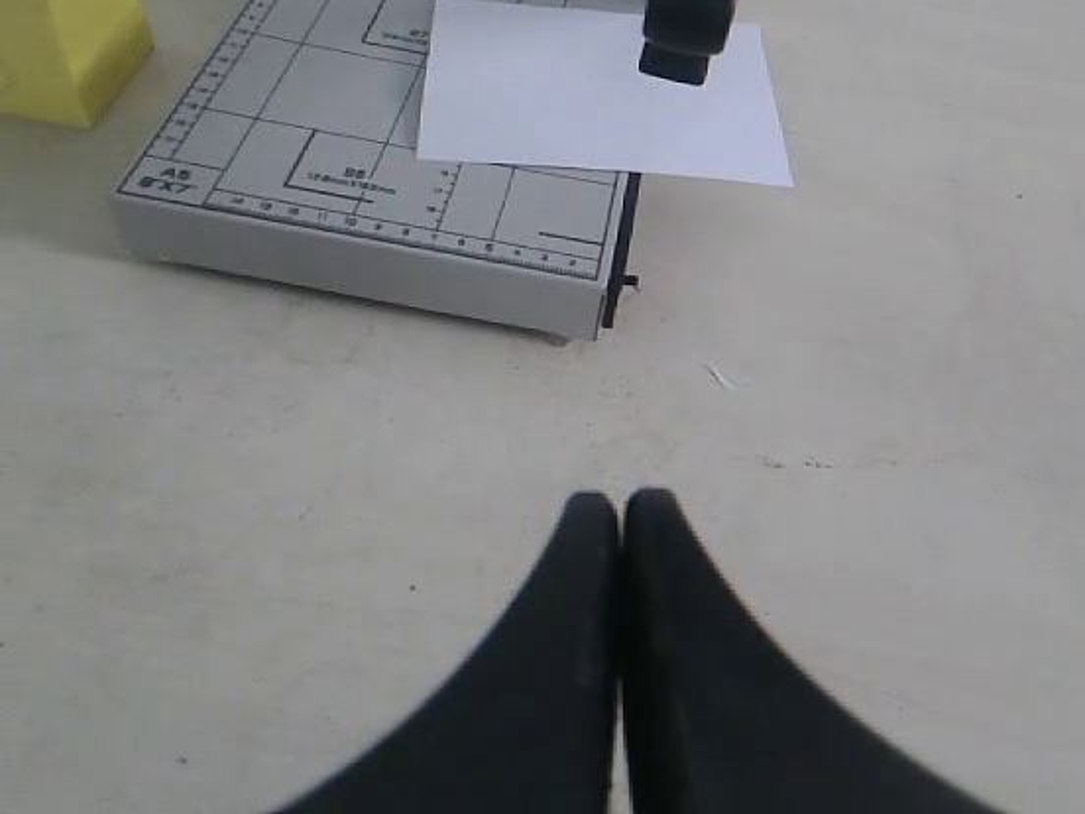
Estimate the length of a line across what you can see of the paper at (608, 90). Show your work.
Actual span ≈ 15.0 cm
Opposite edges: (426, 77), (775, 103)
Apparent span = sqrt((775 - 426)^2 + (103 - 77)^2) = 350 px
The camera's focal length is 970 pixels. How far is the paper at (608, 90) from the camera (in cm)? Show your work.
Distance = focal length * actual span / apparent span = 970 * 15.0 / 350 = 41.6 cm
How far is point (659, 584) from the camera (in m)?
0.092
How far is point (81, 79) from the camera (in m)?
0.405
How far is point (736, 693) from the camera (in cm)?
7.5
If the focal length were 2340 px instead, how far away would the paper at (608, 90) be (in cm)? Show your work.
Distance = focal length * actual span / apparent span = 2340 * 15.0 / 350 = 100.3 cm
